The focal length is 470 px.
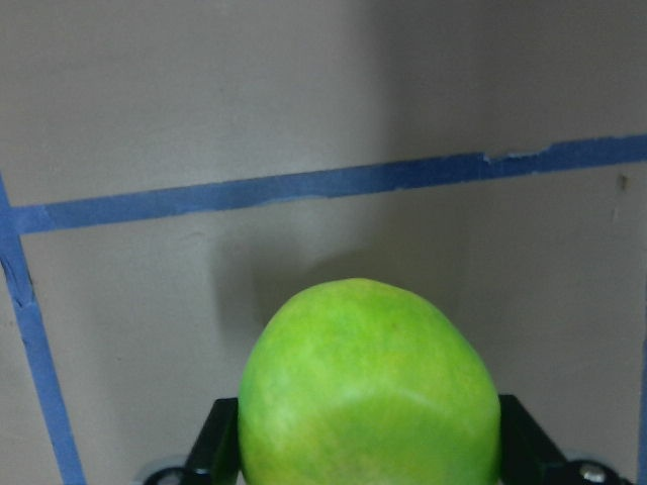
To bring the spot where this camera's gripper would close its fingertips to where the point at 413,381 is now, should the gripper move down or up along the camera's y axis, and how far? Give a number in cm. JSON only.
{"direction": "up", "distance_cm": 2.0}

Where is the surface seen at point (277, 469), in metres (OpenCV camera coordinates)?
(-0.013, 0.061, 0.127)

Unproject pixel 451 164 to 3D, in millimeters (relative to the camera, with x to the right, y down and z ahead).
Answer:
(44, -28, 166)

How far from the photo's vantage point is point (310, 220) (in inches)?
6.73

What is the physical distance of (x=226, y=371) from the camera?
0.610ft

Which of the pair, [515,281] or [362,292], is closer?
[362,292]

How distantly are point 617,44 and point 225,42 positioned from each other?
131 mm

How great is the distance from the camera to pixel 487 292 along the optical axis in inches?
6.98

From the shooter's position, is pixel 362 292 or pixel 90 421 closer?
pixel 362 292

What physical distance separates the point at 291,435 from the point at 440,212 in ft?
0.30

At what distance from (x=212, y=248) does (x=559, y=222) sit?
12.7 cm

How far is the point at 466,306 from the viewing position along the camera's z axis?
17.9 cm

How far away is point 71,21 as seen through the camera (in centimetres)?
15.5

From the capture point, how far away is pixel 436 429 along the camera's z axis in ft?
0.41

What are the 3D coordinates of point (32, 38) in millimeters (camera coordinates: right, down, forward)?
(-98, -69, 156)

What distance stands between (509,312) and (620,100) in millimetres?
84

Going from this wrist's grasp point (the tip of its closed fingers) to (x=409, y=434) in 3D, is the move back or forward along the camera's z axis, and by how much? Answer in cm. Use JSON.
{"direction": "back", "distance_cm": 3.5}

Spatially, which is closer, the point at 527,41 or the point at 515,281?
the point at 527,41

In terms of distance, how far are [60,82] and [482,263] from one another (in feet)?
0.53

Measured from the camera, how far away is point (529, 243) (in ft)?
0.56

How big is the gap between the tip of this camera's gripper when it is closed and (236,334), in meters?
0.06

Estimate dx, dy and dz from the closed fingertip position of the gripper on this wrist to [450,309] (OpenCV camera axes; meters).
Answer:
(0.035, -0.033, 0.019)

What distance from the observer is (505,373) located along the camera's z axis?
7.30 inches

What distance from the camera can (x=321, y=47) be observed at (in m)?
0.16

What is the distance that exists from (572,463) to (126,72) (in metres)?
0.17
